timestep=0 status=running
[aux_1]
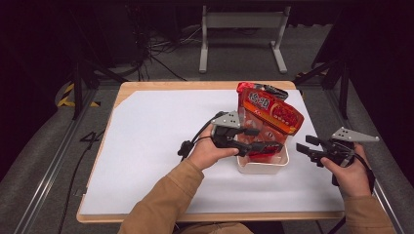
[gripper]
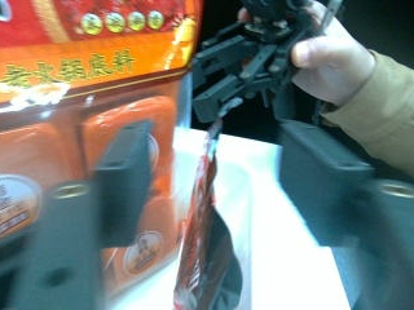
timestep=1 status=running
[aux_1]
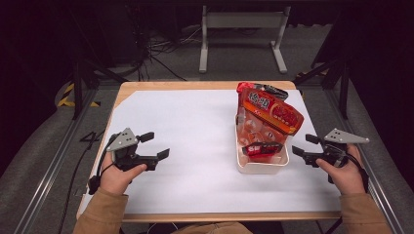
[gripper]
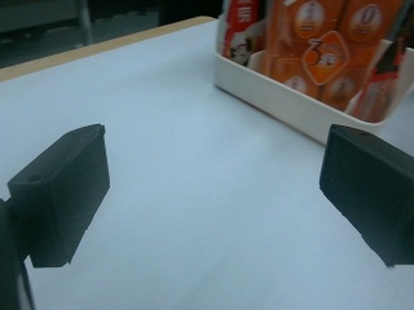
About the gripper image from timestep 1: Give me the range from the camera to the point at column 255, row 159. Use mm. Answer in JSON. {"answer_mm": 301}
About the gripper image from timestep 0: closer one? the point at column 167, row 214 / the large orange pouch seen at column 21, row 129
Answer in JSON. {"answer": "large orange pouch seen at column 21, row 129"}
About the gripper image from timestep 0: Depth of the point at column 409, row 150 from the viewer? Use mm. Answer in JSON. {"answer_mm": 330}
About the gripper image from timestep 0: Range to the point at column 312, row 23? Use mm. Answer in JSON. {"answer_mm": 244}
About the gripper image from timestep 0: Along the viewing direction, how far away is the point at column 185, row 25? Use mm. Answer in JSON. {"answer_mm": 161}
